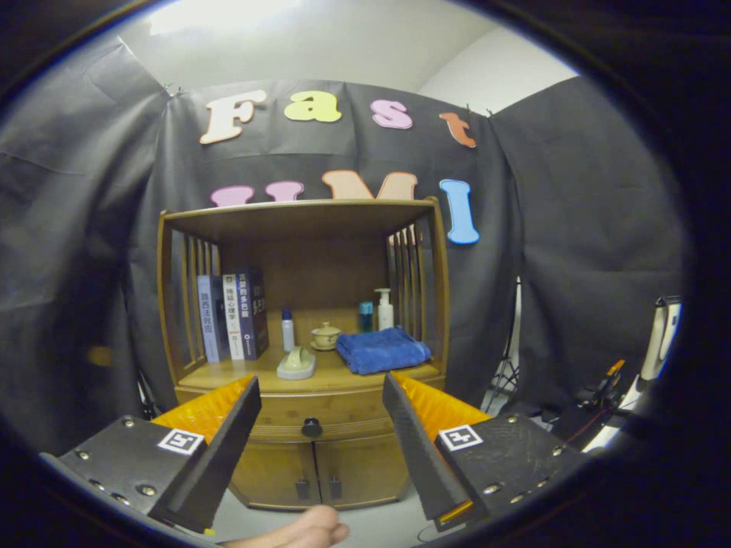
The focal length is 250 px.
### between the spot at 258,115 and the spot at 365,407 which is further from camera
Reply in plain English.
The spot at 258,115 is further away.

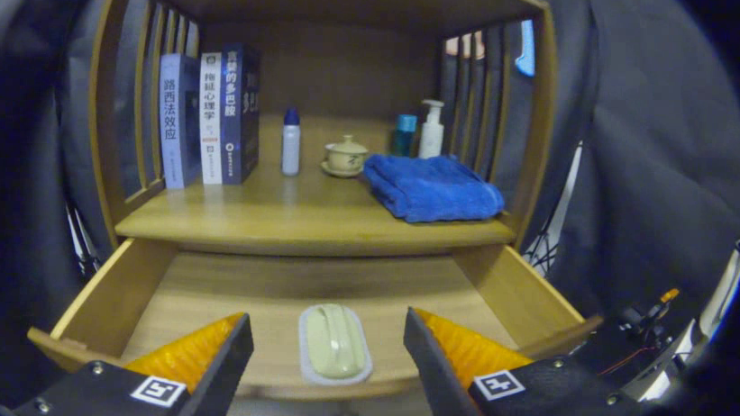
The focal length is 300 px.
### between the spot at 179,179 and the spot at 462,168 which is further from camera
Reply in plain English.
The spot at 462,168 is further away.

